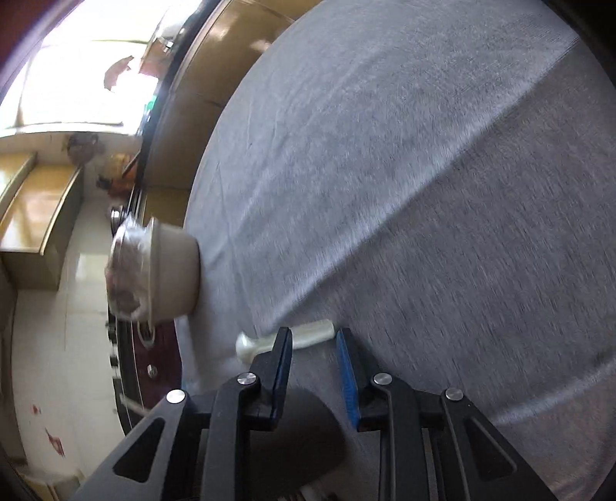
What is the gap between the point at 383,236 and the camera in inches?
4.20

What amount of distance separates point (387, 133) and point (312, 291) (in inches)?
3.91

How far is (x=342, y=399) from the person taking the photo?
0.12 meters

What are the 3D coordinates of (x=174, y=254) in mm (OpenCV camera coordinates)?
(-203, -26, 307)

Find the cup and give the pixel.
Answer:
(305, 424)

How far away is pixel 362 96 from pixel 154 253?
1.022ft

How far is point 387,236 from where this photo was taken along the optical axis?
0.10 m

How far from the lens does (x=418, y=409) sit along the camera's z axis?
63 mm

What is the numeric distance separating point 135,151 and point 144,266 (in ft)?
4.54

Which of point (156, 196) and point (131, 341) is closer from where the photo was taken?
point (131, 341)

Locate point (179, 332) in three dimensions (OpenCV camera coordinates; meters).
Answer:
(-0.300, 0.136, 0.463)

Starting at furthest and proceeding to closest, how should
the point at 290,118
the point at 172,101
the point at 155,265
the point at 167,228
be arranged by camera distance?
the point at 172,101 → the point at 167,228 → the point at 155,265 → the point at 290,118

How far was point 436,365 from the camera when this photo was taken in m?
0.08

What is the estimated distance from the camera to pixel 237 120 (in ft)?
0.87

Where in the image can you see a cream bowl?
(169,274)

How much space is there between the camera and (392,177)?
10.2 cm

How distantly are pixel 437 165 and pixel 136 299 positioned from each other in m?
0.36

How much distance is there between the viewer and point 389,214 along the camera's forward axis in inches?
4.10

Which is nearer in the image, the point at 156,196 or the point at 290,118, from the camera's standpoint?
the point at 290,118
